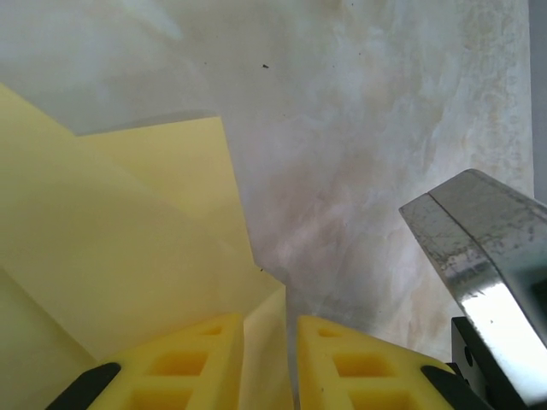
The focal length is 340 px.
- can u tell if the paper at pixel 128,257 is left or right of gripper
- My answer: left.
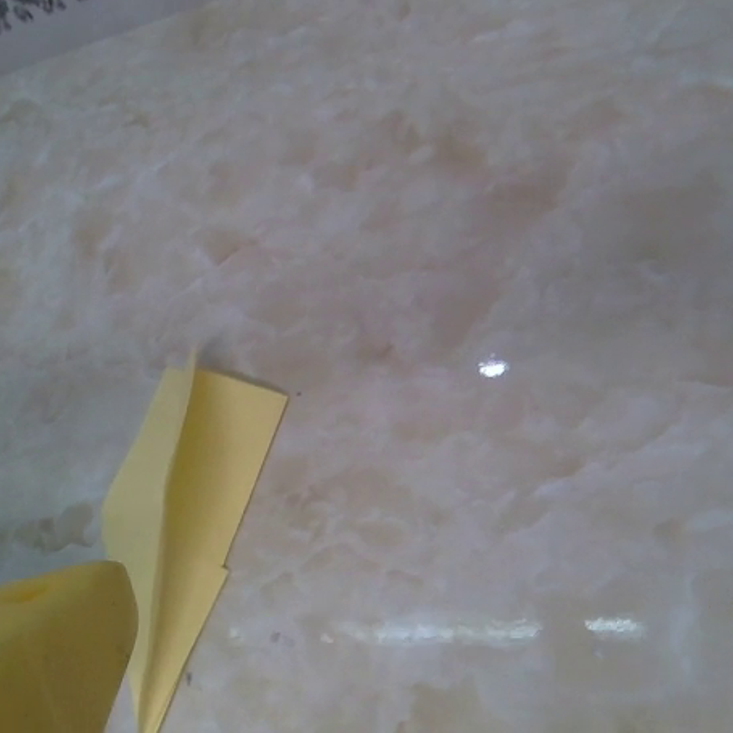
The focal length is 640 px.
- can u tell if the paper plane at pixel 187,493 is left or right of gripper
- My answer: left.
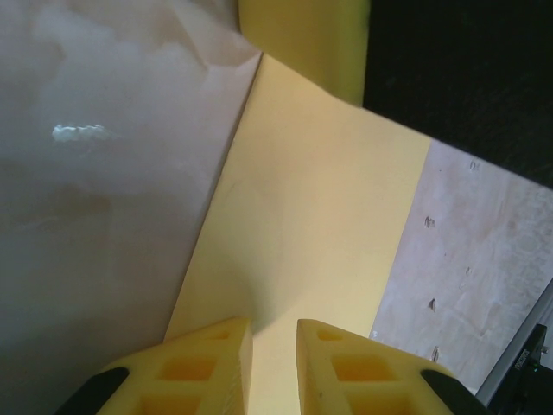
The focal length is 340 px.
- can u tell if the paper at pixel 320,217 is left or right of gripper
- My answer: right.
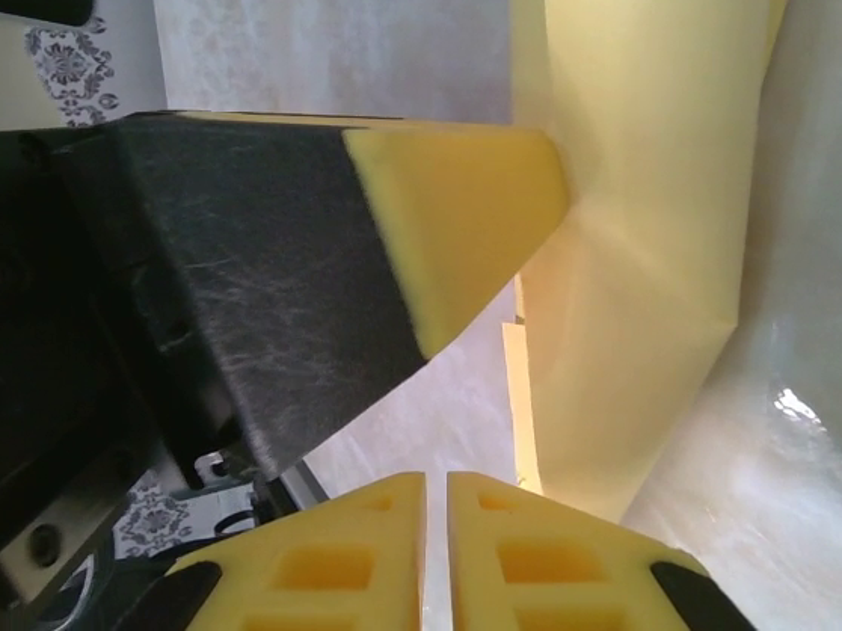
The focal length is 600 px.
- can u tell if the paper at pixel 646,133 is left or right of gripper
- My answer: right.
